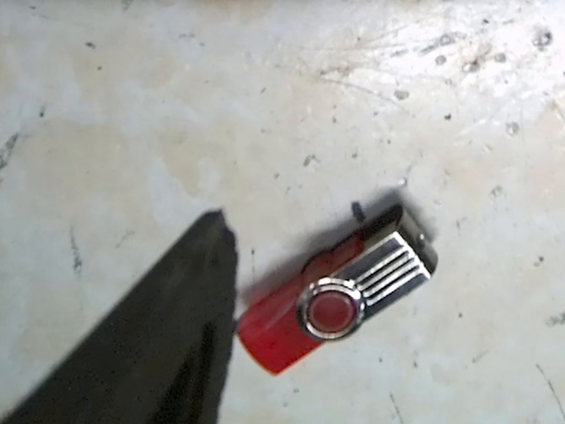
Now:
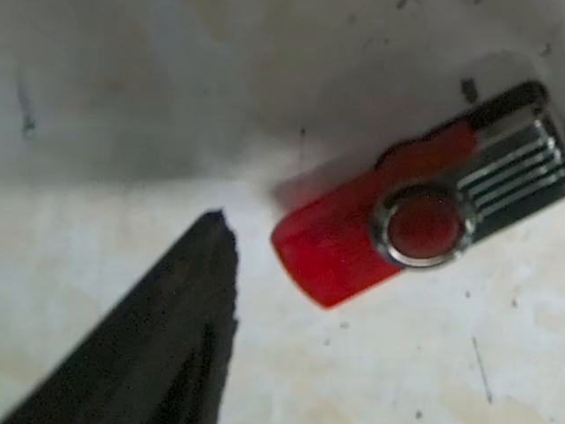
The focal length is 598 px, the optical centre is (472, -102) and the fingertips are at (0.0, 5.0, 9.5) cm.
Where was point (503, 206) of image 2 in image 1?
[383, 292]
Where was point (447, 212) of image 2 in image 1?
[346, 298]
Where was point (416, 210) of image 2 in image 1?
[325, 298]
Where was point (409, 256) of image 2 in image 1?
[324, 331]
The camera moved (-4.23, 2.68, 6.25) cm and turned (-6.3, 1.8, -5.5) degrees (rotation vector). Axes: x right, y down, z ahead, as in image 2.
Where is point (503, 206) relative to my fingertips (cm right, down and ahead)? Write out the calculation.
Same point in image 1: (383, 292)
Lens distortion: small
Without the rotation = (383, 292) rotated by (6.3, -1.8, 5.5) degrees = (337, 195)
Disparity in x = 337 - 503 = -166 px
Pixels from centre = 337 - 472 = -135 px
Depth = (focal length * move right - pixels from centre * move ahead) / disparity = (598 * (-4.23) - (-135) * 6.25) / (-166) = (-2529.54 - (-843.75)) / (-166) = -1685.79 / (-166) = 10.2 cm
Right of the camera ≈ 0.5 cm
Down from the camera ≈ 4.9 cm
From the fingertips = (right, down, depth) - fingertips = (0.5, 4.9, 10.2) - (0.0, 5.0, 9.5) = (0.5, -0.1, 0.7) cm
Between the fingers? maybe
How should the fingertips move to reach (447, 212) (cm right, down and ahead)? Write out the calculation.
Same point in image 1: (346, 298)
Lens distortion: small
Without the rotation = (346, 298) rotated by (6.3, -1.8, 5.5) degrees = (302, 198)
Disparity in x = 302 - 447 = -145 px
Pixels from centre = 302 - 472 = -170 px
Depth = (focal length * move right - pixels from centre * move ahead) / disparity = (598 * (-4.23) - (-170) * 6.25) / (-145) = (-2529.54 - (-1062.5)) / (-145) = -1467.04 / (-145) = 10.1 cm
Right of the camera ≈ -0.4 cm
Down from the camera ≈ 5.0 cm
From the fingertips = (right, down, depth) - fingertips = (-0.4, 5.0, 10.1) - (0.0, 5.0, 9.5) = (-0.4, 0.0, 0.6) cm
Between the fingers? maybe
